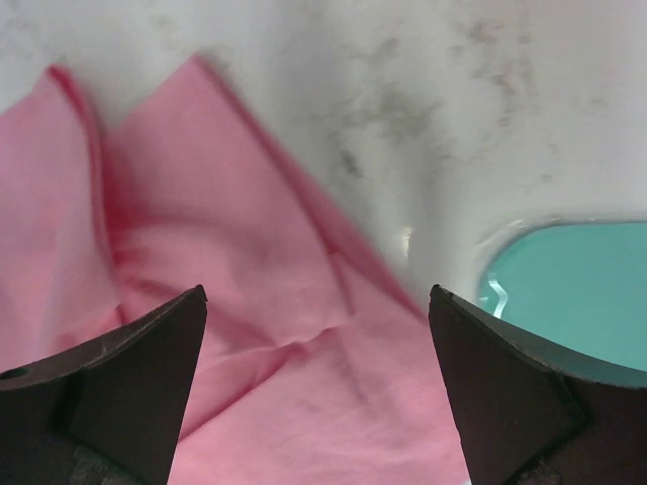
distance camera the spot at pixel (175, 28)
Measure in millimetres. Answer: The camera is 171 millimetres from the spot at pixel (175, 28).
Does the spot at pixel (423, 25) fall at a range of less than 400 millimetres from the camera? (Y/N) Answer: Y.
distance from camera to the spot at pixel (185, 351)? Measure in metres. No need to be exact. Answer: That's 0.13 metres.
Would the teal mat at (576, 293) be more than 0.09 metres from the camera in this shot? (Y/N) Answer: Y.
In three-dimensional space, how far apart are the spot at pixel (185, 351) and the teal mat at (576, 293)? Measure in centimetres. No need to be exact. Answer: 16 centimetres or so.
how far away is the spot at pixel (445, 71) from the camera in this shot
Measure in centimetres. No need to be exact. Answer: Looks like 16 centimetres.
